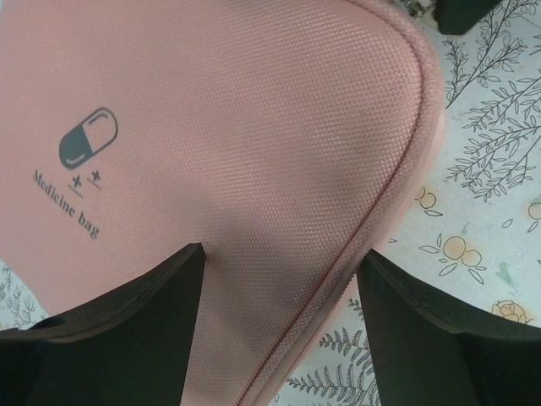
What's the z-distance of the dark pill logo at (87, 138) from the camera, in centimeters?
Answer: approximately 18.4 centimeters
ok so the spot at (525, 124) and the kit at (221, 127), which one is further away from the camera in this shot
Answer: the spot at (525, 124)
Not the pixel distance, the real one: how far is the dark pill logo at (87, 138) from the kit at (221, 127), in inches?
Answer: approximately 3.2 inches
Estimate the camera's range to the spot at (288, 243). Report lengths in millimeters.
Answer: approximately 133 millimeters
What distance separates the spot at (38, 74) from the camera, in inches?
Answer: approximately 8.0 inches
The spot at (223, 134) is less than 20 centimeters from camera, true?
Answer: yes
